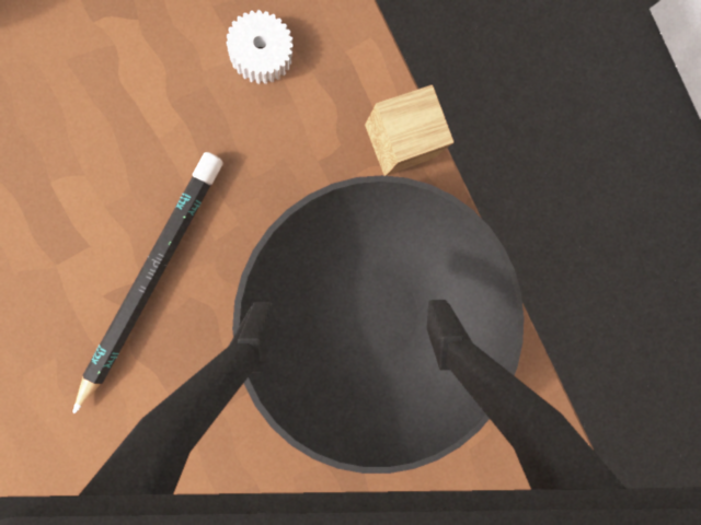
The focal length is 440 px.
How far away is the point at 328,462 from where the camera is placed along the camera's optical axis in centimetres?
20.1

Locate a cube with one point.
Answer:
[408, 130]

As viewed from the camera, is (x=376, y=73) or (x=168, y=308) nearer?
(x=168, y=308)

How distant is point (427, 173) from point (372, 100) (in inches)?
2.09

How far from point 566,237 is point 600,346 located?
0.290 meters

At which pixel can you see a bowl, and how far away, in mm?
[371, 322], 247 mm

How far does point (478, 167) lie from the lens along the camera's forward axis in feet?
3.571

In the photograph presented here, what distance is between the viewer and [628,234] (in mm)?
1143

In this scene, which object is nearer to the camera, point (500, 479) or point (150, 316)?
point (150, 316)

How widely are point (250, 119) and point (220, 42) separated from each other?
0.046 metres

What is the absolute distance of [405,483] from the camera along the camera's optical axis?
250 mm

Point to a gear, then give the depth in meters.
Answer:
(255, 37), 0.236 meters

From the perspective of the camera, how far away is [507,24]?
1.113 meters

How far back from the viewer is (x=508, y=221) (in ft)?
3.594

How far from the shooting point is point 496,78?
1.104 meters

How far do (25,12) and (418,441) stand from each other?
0.987ft

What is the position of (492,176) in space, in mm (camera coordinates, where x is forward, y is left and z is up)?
(1093, -353, 214)

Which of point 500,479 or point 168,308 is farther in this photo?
point 500,479

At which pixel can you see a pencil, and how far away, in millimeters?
[148,277], 224 millimeters

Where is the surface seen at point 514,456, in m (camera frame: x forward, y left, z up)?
(0.261, -0.097, -0.115)

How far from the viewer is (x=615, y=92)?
3.778 ft
